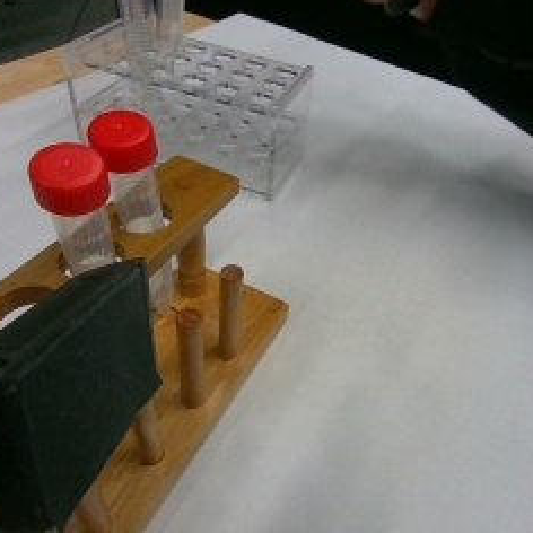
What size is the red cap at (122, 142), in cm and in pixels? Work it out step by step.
Real size ≈ 2.0 cm
Edges: (89, 142), (154, 142)
Apparent size = 154 - 89 = 65 px
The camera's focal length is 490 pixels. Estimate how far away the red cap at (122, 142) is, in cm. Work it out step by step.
Depth = focal length * real size / apparent size = 490 * 2.0 / 65 = 15.1 cm
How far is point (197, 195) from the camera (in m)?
0.216
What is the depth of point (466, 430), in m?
0.248
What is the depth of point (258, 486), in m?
0.213
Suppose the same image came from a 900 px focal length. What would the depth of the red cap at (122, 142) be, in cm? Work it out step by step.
Depth = focal length * real size / apparent size = 900 * 2.0 / 65 = 27.7 cm
